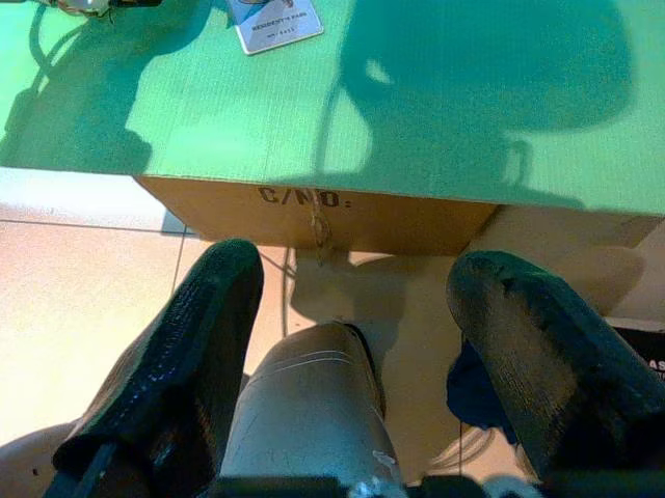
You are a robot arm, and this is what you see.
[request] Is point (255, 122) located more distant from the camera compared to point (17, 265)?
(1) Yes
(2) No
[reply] 2
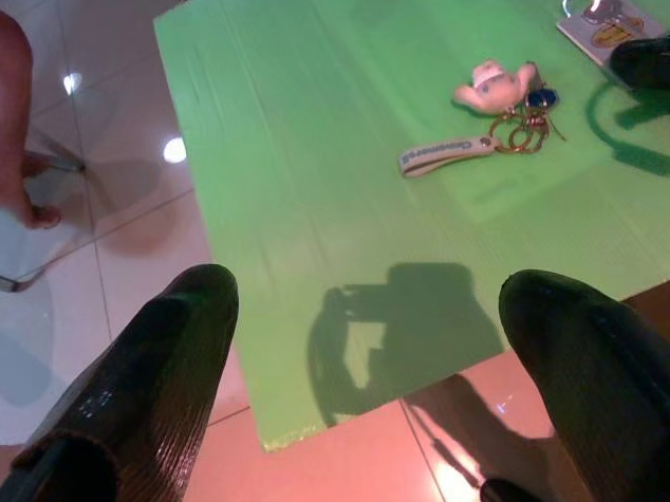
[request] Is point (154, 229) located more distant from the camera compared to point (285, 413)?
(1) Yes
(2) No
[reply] 1
